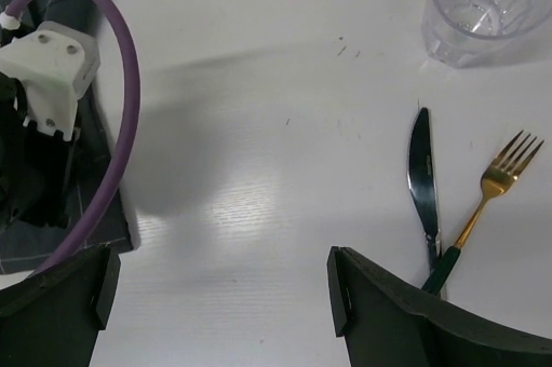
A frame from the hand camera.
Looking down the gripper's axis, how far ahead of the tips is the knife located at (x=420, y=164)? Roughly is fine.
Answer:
18 cm
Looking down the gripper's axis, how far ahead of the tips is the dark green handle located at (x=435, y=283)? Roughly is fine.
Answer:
10 cm
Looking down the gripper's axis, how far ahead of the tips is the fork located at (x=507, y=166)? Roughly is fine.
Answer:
17 cm
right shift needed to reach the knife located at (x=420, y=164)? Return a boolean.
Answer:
True
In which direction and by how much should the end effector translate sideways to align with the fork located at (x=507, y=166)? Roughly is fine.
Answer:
Right by 23 cm
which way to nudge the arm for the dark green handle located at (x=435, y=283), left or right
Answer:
Right
